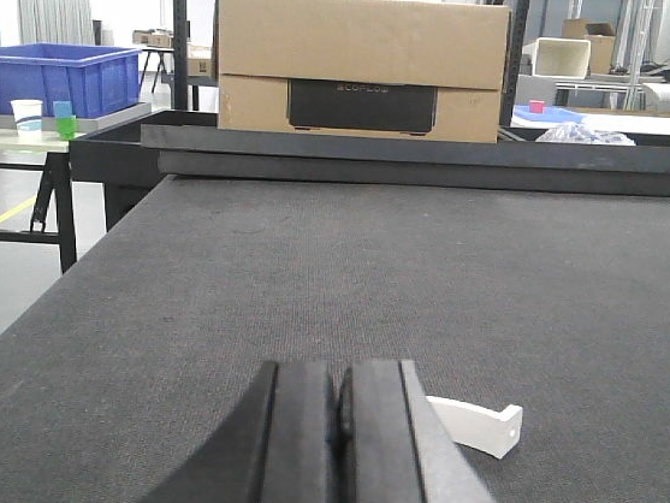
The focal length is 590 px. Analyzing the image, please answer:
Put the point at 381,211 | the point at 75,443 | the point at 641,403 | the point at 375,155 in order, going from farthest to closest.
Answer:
1. the point at 375,155
2. the point at 381,211
3. the point at 641,403
4. the point at 75,443

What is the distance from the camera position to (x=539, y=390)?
16.80 inches

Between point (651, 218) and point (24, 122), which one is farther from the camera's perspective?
point (24, 122)

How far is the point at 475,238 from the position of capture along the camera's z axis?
0.746m

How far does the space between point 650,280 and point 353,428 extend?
0.645 meters

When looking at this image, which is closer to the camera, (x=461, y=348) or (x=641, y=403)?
(x=641, y=403)

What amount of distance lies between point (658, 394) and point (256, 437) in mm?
428

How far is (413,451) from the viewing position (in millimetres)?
86

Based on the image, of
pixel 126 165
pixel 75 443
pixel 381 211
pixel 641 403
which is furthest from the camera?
pixel 126 165

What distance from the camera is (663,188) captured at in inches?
39.31

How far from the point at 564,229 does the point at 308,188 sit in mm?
387

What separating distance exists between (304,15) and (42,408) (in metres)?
0.741

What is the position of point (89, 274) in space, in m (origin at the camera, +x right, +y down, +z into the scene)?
(-0.245, 0.023, 0.589)

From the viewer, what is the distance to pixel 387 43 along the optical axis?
37.22 inches

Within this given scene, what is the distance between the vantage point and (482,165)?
0.984m

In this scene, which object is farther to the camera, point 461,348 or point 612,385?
point 461,348

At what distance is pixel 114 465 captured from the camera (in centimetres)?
33.6

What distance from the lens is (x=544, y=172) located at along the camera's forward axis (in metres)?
0.992

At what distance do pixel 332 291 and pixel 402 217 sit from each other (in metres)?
0.276

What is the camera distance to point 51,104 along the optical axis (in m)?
1.509

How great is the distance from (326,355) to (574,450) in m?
0.181

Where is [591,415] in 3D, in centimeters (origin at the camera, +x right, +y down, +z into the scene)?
(17.0, 10.9, 40.1)

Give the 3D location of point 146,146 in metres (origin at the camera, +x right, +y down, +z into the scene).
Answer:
(-0.306, -0.171, 0.948)
